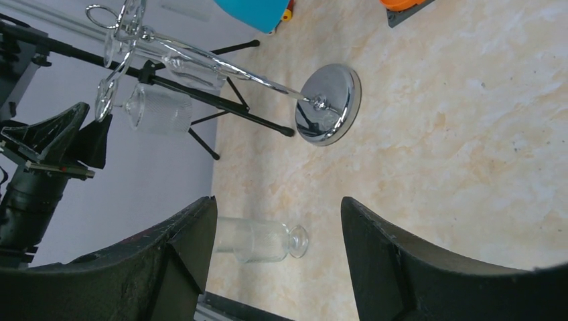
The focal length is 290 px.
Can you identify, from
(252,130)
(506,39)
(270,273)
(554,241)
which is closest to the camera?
(554,241)

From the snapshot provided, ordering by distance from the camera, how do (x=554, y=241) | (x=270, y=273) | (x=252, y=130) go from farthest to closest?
(x=252, y=130) → (x=270, y=273) → (x=554, y=241)

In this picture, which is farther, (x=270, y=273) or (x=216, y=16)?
(x=216, y=16)

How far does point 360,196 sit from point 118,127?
27.40 inches

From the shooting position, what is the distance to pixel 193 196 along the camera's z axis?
88.4 centimetres

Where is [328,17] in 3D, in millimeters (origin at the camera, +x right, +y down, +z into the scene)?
(88, -287, 571)

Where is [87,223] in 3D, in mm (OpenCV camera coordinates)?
(-487, 150, 709)

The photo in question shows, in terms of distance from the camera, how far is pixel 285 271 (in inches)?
21.14

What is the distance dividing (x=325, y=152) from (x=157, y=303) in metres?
0.448

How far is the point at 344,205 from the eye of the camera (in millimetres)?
144

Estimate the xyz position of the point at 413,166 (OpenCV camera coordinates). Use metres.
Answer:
(0.167, 0.006, 0.372)

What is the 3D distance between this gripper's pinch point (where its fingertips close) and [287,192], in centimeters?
42.6

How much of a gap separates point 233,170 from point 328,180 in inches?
14.16

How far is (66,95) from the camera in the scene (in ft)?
2.416

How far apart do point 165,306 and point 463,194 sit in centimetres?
33.2

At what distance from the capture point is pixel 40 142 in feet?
1.199

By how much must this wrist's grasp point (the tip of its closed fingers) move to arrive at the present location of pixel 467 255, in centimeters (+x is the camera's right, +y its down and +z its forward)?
(19.9, 7.9, 15.6)

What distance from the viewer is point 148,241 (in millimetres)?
86

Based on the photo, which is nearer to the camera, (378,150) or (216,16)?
(378,150)

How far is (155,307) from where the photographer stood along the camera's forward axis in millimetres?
78

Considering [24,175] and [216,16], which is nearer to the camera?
[24,175]

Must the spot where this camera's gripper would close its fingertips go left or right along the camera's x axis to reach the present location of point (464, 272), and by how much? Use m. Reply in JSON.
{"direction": "right", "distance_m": 0.039}

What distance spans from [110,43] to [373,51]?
0.372m

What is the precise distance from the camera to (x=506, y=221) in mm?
284

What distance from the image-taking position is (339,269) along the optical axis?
1.436ft

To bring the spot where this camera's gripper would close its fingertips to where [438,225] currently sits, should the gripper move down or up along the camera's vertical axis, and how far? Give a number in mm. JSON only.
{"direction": "down", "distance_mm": 53}

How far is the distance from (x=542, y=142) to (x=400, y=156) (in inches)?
5.83
